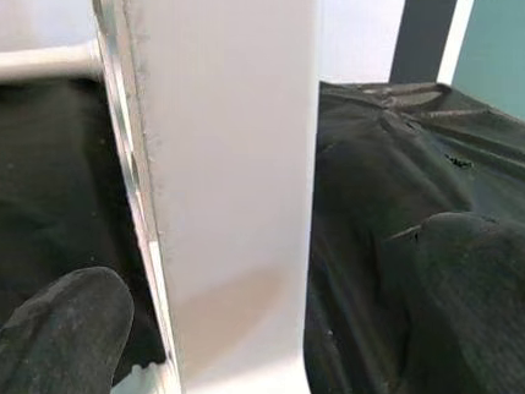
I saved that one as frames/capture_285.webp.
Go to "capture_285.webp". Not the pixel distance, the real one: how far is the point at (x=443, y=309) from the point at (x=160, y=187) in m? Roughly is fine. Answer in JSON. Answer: {"estimate_m": 0.06}
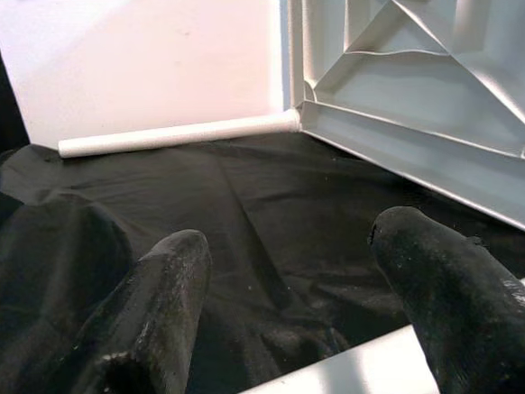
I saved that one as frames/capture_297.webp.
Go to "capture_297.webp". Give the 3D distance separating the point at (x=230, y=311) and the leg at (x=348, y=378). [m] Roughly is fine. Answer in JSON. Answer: {"estimate_m": 0.10}
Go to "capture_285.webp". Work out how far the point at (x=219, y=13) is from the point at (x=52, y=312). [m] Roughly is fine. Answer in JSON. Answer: {"estimate_m": 0.06}
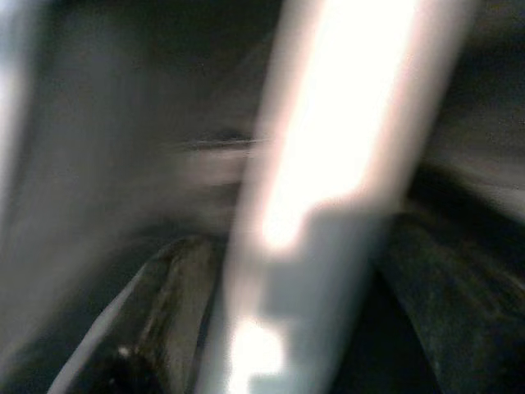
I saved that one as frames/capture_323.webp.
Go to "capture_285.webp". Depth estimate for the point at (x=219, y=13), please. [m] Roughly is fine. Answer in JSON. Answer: {"estimate_m": 0.09}
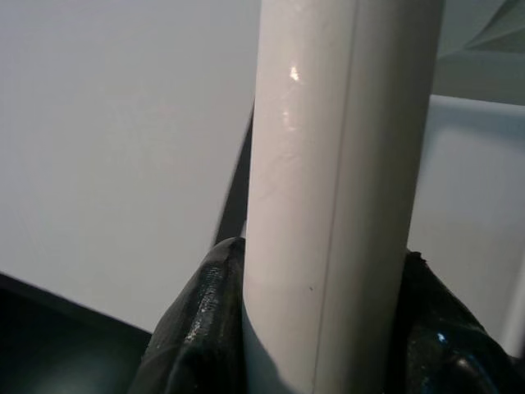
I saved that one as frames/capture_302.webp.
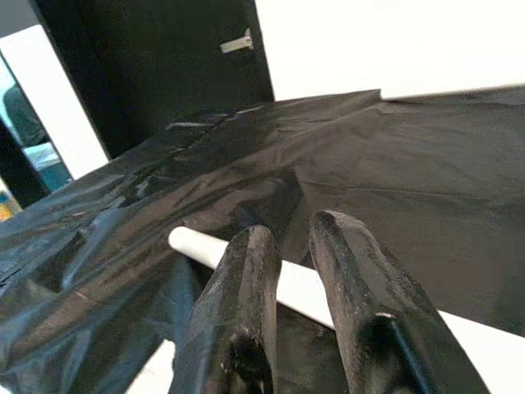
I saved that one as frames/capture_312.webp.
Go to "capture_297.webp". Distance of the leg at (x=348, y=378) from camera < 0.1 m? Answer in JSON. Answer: {"estimate": false}
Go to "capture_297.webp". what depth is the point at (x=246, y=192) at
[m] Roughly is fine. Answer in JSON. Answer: {"estimate_m": 0.43}
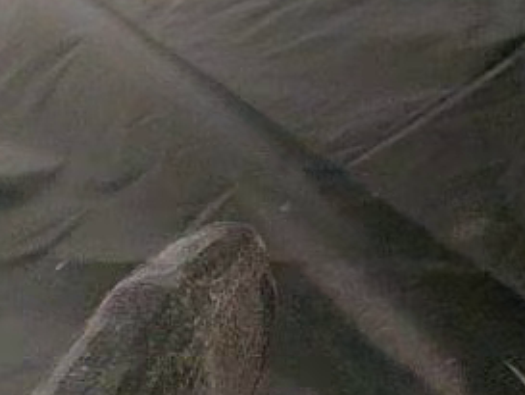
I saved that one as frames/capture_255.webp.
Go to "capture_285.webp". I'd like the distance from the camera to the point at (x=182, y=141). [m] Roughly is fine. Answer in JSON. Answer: {"estimate_m": 0.10}
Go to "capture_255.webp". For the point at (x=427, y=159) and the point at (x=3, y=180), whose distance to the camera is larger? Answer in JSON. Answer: {"estimate": "point at (x=3, y=180)"}
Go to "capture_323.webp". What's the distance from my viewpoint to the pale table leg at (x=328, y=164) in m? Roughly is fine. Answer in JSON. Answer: {"estimate_m": 0.08}
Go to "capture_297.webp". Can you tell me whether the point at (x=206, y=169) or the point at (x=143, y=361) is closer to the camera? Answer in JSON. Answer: {"estimate": "point at (x=143, y=361)"}
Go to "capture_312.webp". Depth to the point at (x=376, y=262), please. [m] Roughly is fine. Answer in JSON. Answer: {"estimate_m": 0.07}
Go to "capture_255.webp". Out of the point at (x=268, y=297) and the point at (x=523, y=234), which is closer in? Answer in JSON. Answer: {"estimate": "point at (x=268, y=297)"}
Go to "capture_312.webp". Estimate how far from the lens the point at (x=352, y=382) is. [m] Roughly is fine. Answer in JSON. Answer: {"estimate_m": 0.07}
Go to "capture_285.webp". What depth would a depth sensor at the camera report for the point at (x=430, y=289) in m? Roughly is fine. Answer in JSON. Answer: {"estimate_m": 0.10}
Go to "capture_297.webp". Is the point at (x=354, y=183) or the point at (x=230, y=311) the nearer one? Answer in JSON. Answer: {"estimate": "point at (x=230, y=311)"}
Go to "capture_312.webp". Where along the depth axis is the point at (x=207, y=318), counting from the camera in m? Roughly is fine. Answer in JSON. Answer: {"estimate_m": 0.06}
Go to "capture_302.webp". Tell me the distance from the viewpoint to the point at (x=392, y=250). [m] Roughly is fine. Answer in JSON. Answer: {"estimate_m": 0.06}
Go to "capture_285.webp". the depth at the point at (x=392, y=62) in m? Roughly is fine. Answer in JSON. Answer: {"estimate_m": 0.73}
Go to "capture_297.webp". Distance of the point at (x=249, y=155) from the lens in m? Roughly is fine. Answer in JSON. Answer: {"estimate_m": 0.52}
